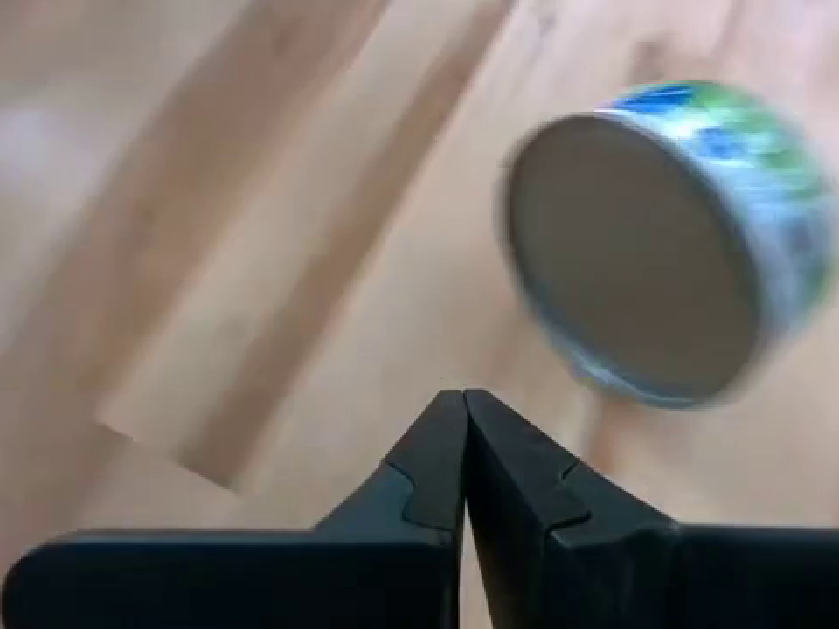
Q: 0.2 m of clearance, enough for the tin at (672,245)? Return a boolean.
A: True
Q: Let me know the depth of the tin at (672,245). No need to be exact.
A: 0.13 m.
